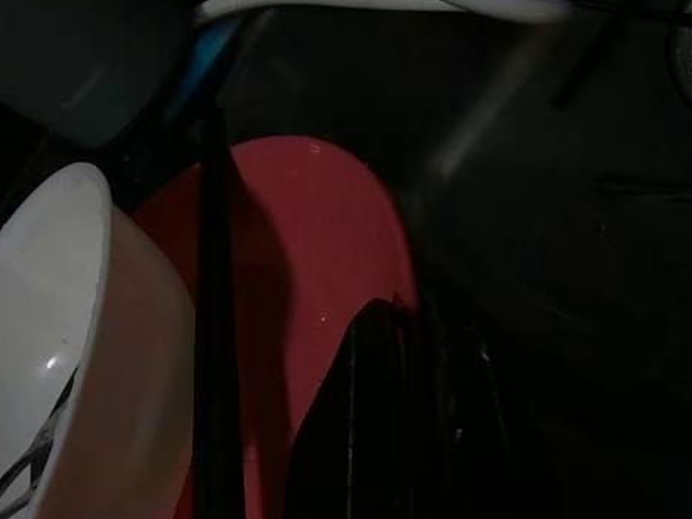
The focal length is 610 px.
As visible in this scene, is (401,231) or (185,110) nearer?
(401,231)

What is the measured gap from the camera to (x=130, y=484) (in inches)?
4.19

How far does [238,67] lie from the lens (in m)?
0.380

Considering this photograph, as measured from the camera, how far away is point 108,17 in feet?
1.049

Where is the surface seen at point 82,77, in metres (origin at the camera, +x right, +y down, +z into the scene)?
(-0.142, -0.098, 0.323)

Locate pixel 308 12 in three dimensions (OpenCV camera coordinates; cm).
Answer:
(-2.3, -15.1, 36.2)

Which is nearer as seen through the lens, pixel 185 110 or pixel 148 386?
pixel 148 386

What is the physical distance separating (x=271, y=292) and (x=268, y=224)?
0.058 feet

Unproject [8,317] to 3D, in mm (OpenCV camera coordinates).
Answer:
(-114, 19, 205)

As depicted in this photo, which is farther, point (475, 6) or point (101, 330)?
point (475, 6)

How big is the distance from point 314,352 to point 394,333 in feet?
0.148

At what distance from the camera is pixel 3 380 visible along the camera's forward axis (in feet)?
0.664

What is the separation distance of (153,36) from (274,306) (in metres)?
0.250

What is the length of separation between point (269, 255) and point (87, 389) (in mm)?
62

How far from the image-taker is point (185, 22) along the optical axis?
13.70 inches

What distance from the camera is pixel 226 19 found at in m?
0.360

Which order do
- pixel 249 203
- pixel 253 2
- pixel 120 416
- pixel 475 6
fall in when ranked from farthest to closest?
pixel 253 2 → pixel 475 6 → pixel 249 203 → pixel 120 416

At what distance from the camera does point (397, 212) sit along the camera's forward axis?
0.354ft

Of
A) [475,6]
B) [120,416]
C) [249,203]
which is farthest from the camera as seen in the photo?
[475,6]

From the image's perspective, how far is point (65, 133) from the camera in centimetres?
34.5

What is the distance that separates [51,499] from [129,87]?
287 millimetres

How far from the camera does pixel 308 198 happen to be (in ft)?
0.461
